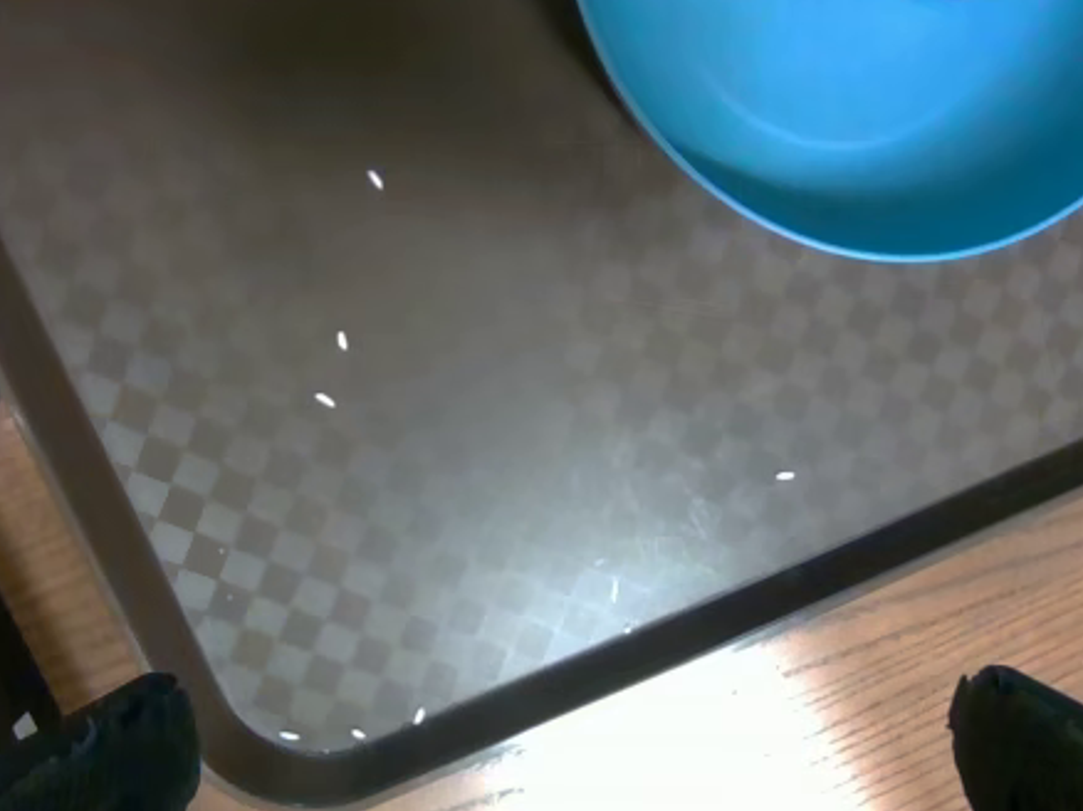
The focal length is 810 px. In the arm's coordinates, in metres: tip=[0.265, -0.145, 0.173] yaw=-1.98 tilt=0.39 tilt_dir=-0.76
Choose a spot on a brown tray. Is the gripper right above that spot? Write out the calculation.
Brown tray: pixel (441, 525)
Where the gripper would land: (491, 481)
Error right in the image ≈ -0.017 m
Error up in the image ≈ -0.015 m
Image right, in the arm's axes = (cos(yaw), sin(yaw)) = (cos(-1.98), sin(-1.98)) = (-0.398, -0.917)
Image up, in the arm's axes = (-sin(yaw), cos(yaw)) = (0.917, -0.398)
Move = error right * image right + error up * image up = -0.017 * (-0.398, -0.917) + (-0.015) * (0.917, -0.398) = (-0.007, 0.022) m
Target = tip + move = (0.265, -0.145) + (-0.007, 0.022) = (0.258, -0.123) m
Length of the move = sqrt((-0.007)^2 + 0.022^2) = 0.023 m
Lined up (within 0.02 m)? 0.023 >= 0.02, so no
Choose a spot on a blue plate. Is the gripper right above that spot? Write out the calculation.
Blue plate: pixel (906, 119)
Where the gripper would land: (491, 481)
Error right in the image ≈ 0.141 m
Error up in the image ≈ 0.127 m
Image right, in the arm's axes = (cos(yaw), sin(yaw)) = (cos(-1.98), sin(-1.98)) = (-0.398, -0.917)
Image up, in the arm's axes = (-sin(yaw), cos(yaw)) = (0.917, -0.398)
Move = error right * image right + error up * image up = 0.141 * (-0.398, -0.917) + 0.127 * (0.917, -0.398) = (0.060, -0.180) m
Target = tip + move = (0.265, -0.145) + (0.060, -0.180) = (0.325, -0.325) m
Length of the move = sqrt(0.060^2 + (-0.180)^2) = 0.190 m
Lined up (within 0.02 m)? 0.190 >= 0.02, so no
